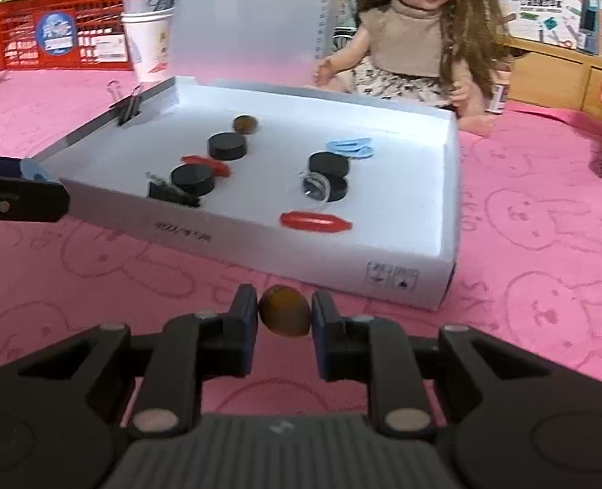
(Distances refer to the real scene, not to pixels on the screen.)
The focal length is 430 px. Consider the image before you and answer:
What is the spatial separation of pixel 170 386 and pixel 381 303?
177mm

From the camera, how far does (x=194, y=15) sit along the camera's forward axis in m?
0.491

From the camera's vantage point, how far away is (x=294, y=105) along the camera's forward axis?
41.2cm

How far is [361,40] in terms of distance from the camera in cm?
45.7

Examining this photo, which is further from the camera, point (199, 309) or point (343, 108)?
point (343, 108)

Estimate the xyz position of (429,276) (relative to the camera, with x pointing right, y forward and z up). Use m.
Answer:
(0.065, 0.212, -0.017)

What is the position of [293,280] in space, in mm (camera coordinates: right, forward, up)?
(-4, 242, -20)

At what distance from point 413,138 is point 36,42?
0.660 meters

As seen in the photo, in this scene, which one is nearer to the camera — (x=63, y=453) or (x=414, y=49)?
(x=63, y=453)

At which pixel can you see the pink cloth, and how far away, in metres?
(548,276), 0.249 metres

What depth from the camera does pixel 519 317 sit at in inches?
8.77

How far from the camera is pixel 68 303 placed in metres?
0.218

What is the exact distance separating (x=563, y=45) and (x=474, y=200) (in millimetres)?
323

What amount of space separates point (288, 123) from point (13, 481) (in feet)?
1.300

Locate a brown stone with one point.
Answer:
[284, 311]

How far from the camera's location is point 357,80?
481mm

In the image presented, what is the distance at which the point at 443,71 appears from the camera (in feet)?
1.398

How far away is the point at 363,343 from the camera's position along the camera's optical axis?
0.098 m

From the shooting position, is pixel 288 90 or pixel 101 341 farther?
pixel 288 90
